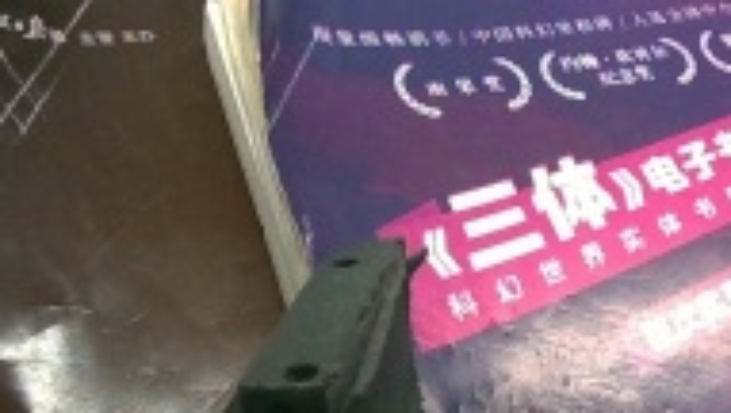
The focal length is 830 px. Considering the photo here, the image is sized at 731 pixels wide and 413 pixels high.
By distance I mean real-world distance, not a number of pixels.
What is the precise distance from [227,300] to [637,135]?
0.09 meters

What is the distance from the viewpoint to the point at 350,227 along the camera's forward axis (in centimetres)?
14.5

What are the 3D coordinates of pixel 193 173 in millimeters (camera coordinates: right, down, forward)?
(-31, -6, 163)

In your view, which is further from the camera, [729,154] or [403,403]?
[729,154]

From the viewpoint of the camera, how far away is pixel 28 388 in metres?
0.13

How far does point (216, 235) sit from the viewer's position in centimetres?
15.7

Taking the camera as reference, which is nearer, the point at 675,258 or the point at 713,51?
the point at 675,258

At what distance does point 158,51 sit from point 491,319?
0.09 meters

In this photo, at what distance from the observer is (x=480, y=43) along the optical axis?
181 mm

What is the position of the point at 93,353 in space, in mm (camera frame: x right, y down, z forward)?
(-41, 23, 140)

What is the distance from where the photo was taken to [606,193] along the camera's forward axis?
0.16 meters

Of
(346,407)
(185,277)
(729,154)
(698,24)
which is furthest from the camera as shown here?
(698,24)

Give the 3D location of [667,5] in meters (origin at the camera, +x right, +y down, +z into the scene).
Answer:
(0.074, -0.050, 0.197)

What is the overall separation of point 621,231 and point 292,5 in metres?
0.08

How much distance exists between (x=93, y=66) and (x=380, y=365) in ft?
0.36

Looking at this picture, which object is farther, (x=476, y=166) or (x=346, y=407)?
(x=476, y=166)

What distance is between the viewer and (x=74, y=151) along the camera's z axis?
160 mm

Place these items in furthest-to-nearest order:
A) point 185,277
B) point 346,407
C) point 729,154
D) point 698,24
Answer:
point 698,24 > point 729,154 > point 185,277 > point 346,407

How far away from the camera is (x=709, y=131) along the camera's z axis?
0.578 feet

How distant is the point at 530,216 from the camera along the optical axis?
0.16 meters

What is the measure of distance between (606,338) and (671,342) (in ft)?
0.04

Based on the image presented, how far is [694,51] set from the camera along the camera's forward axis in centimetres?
18.9

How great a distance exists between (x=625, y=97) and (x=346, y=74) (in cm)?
6.2
